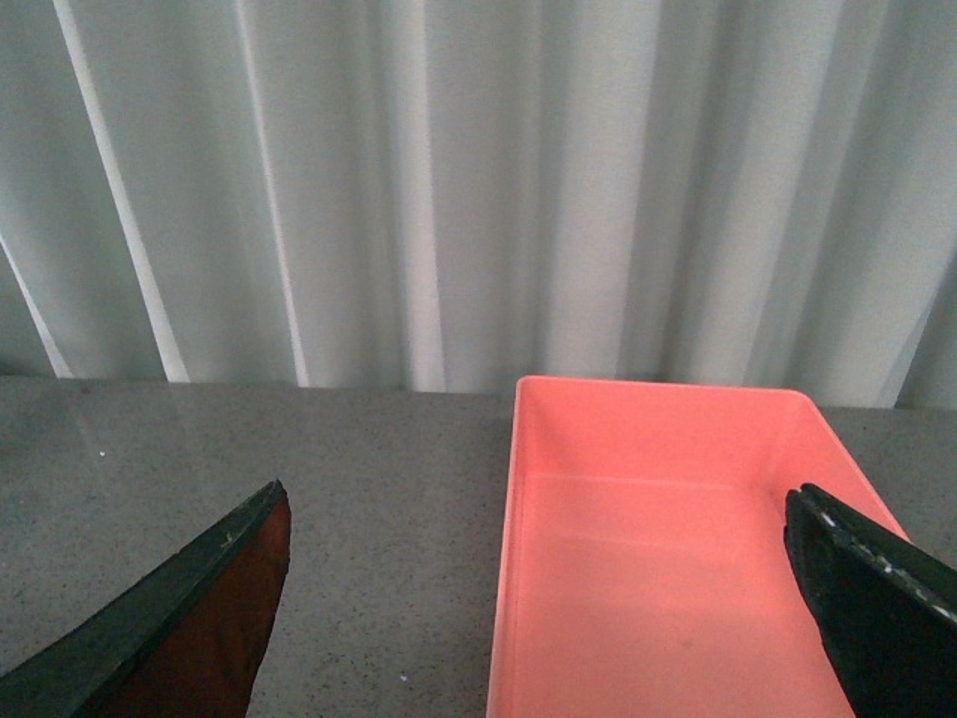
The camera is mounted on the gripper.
> How far ahead, along the approach direction, is the bin seen at (658, 552) from the gripper fingers?
Something like 263 mm.
> how much left or right till im lined up with the bin seen at (658, 552)
136 mm to the right to line up with the bin seen at (658, 552).
> In the wrist camera image, does the gripper need to move up or down to point straight at the bin seen at (658, 552)?
Camera frame says down.
